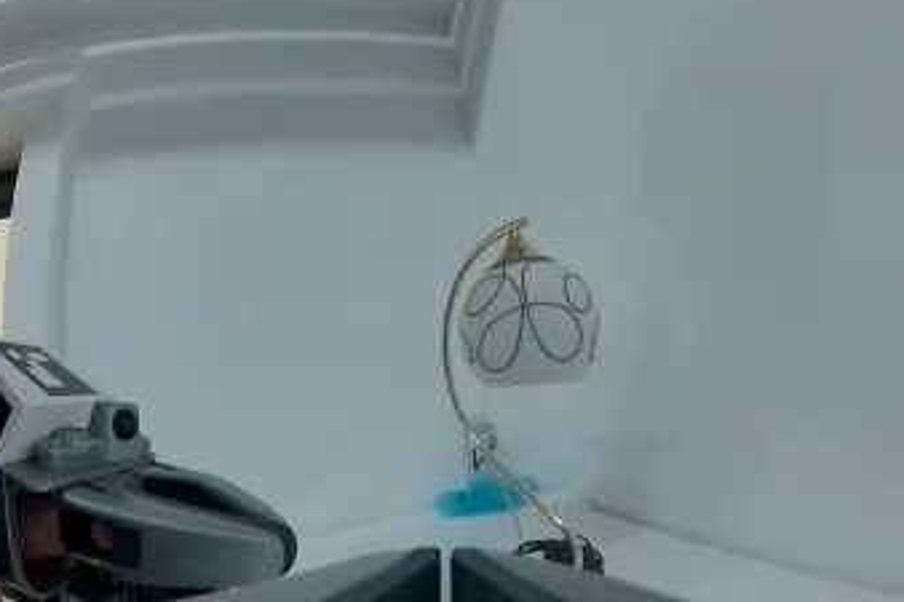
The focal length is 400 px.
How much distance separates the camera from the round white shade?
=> Approx. 12.7 in
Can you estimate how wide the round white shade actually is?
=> Approx. 4.7 in
